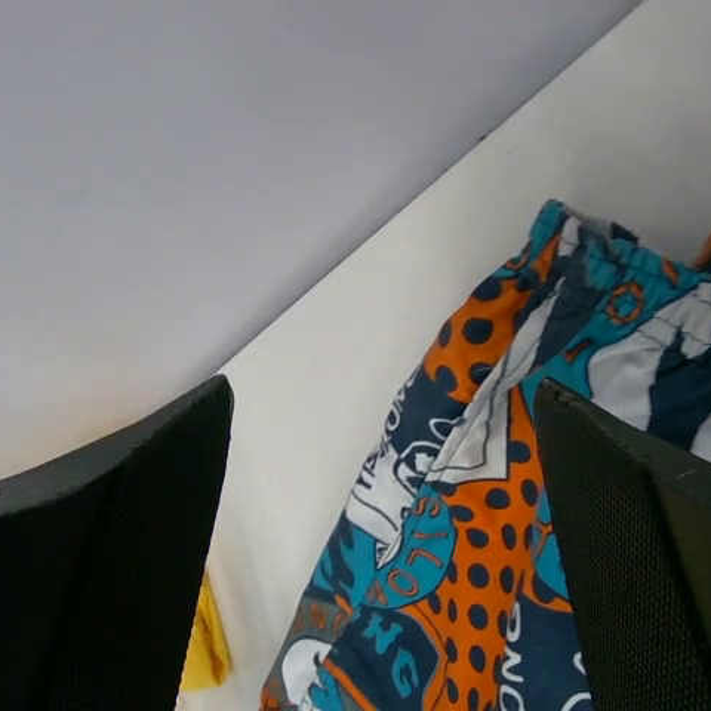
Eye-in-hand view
Input: Estimate the left/right move needed to align the gripper with the printed cloth located at column 433, row 606. Answer in centimeters. No need to be exact.
Output: Laterally, the printed cloth located at column 433, row 606 lies away from the gripper tips by 3 cm right.
Input: Estimate how far from the lens the printed cloth located at column 433, row 606 is. Answer in centimeters. No need to be exact.
Output: In camera coordinates, the printed cloth located at column 433, row 606 has a depth of 30 cm.
